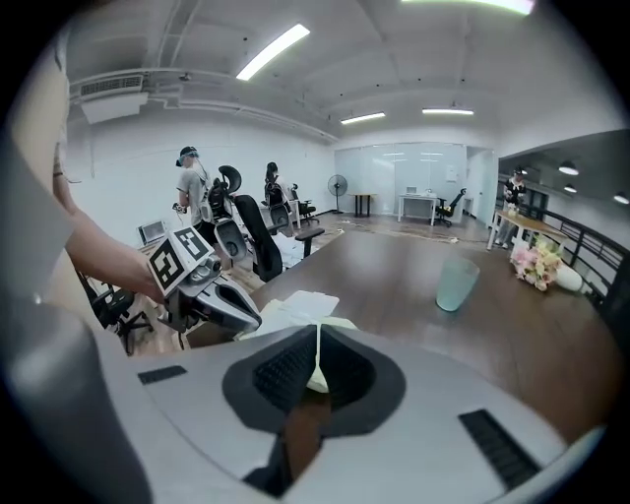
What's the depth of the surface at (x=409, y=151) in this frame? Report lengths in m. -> 3.496 m
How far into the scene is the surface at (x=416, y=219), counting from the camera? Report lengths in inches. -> 156.9 in
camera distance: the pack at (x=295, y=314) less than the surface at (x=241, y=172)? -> Yes
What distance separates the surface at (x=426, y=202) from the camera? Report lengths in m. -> 3.698 m
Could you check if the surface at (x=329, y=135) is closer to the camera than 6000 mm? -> Yes
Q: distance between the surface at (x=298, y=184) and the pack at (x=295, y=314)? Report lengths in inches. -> 172.5 in
